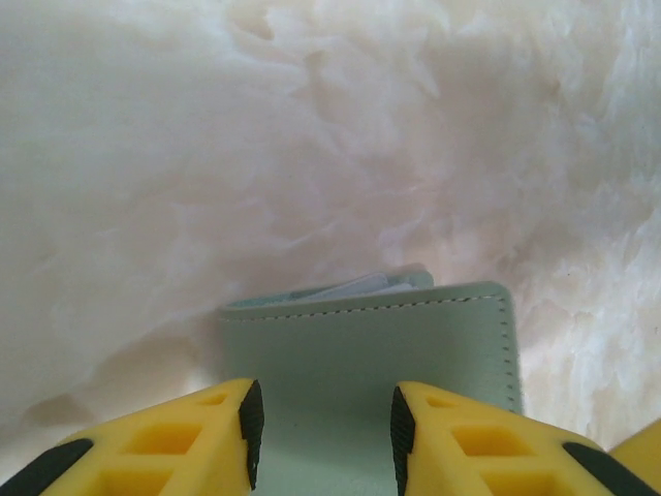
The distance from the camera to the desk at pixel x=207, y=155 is 11.3 cm.
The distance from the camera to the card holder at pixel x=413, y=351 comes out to 9.3 cm.
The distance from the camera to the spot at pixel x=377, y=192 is 14.4 cm.
